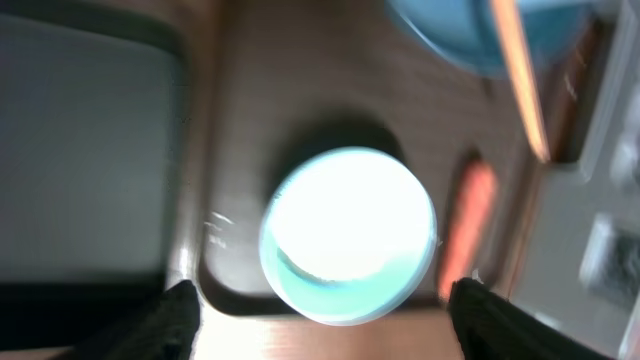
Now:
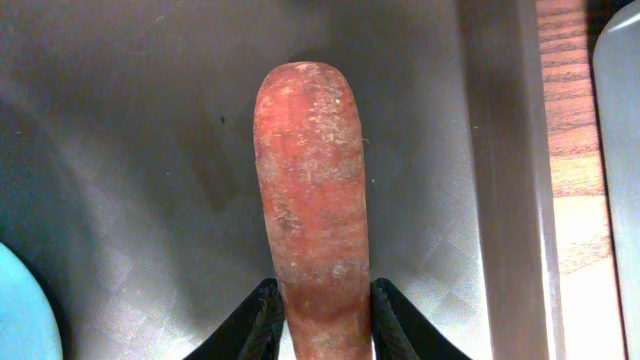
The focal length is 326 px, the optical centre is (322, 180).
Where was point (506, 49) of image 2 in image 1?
[527, 169]
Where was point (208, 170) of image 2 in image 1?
[440, 181]
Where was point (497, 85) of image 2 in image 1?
[520, 178]
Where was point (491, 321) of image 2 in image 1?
[492, 250]
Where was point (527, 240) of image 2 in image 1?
[512, 227]
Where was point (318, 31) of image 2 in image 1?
[484, 146]
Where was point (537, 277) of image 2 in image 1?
[512, 238]
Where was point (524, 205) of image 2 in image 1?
[515, 216]
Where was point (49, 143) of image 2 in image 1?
[400, 158]
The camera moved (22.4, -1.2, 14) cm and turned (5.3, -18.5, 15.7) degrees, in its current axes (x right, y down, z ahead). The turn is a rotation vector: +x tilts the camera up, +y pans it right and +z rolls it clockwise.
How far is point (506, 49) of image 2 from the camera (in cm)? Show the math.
Match in image 1: (527, 169)
Lens distortion: small
Without the rotation = (527, 169) rotated by (-5.3, 18.5, -15.7) degrees = (704, 110)
Shift in x = 704 - 506 = 198 px
Pixels from centre = 704 - 322 = 382 px
Depth = (focal length * move right - pixels from centre * move ahead) / shift = (326 * 22.4 - 382 * 14) / 198 = (7302.4 - 5348) / 198 = 1954.4 / 198 = 9.9 cm
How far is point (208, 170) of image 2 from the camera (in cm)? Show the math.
Match in image 1: (440, 181)
Lens distortion: small
Without the rotation = (440, 181) rotated by (-5.3, 18.5, -15.7) degrees = (578, 160)
Shift in x = 578 - 208 = 370 px
Pixels from centre = 578 - 322 = 256 px
Depth = (focal length * move right - pixels from centre * move ahead) / shift = (326 * 22.4 - 256 * 14) / 370 = (7302.4 - 3584) / 370 = 3718.4 / 370 = 10.0 cm
